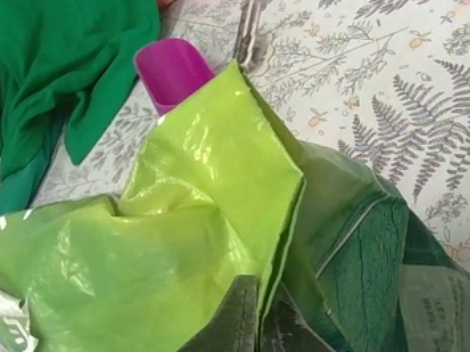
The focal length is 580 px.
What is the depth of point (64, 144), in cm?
68.7
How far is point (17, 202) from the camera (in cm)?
68.2
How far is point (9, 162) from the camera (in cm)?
68.2
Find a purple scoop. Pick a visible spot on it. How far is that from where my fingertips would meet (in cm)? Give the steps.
Where the fingertips would meet: pixel (261, 292), depth ≈ 14.9 cm
Purple scoop: pixel (174, 72), depth ≈ 51.5 cm
Ahead = object depth − fingertip depth = 51.5 − 14.9 = 36.6 cm
Right of the fingertips ≈ -8.0 cm
Down from the fingertips ≈ -15.2 cm
Total distance = √(ahead² + right² + down²) = √(36.6² + (-8.0)² + (-15.2)²) = 40.4 cm
